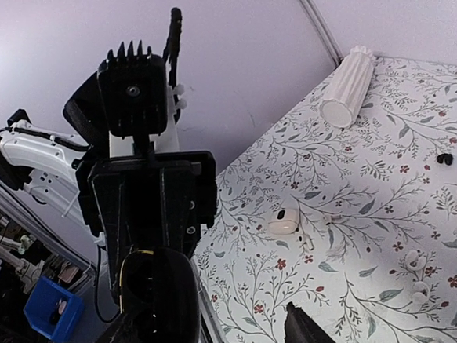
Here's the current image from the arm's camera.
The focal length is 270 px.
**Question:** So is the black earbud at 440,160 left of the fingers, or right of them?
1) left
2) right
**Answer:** 2

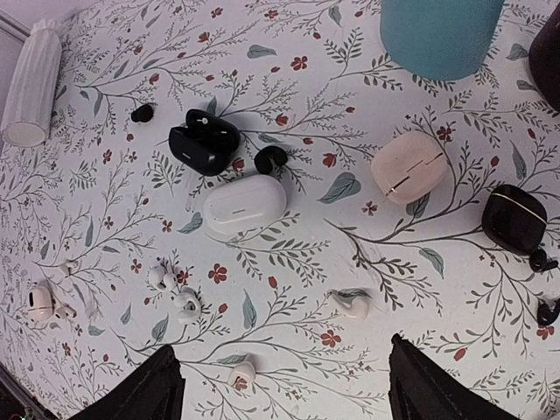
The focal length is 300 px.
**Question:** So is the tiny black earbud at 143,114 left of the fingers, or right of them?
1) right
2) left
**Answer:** 2

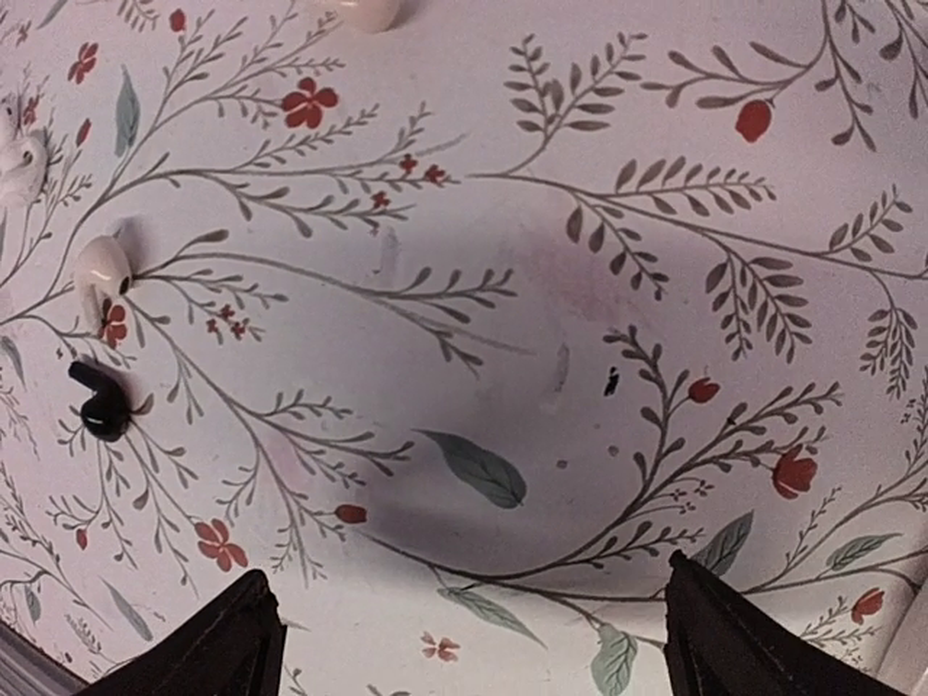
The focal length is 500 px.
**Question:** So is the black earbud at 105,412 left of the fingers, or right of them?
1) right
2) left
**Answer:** 2

